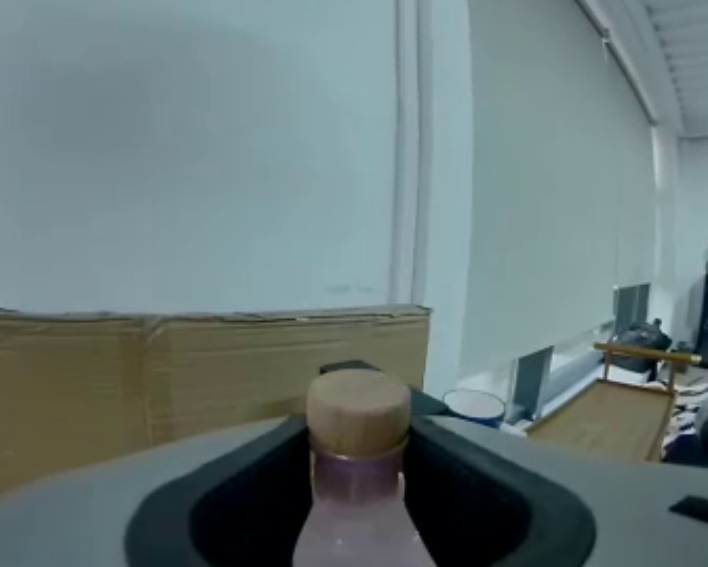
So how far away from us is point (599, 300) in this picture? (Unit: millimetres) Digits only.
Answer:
1383
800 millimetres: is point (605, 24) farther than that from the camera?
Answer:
Yes
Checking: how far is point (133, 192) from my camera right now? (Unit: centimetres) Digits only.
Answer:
24.1
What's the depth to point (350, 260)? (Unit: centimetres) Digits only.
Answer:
37.0
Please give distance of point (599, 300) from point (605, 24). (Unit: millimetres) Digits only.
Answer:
1774
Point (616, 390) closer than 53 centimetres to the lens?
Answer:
No
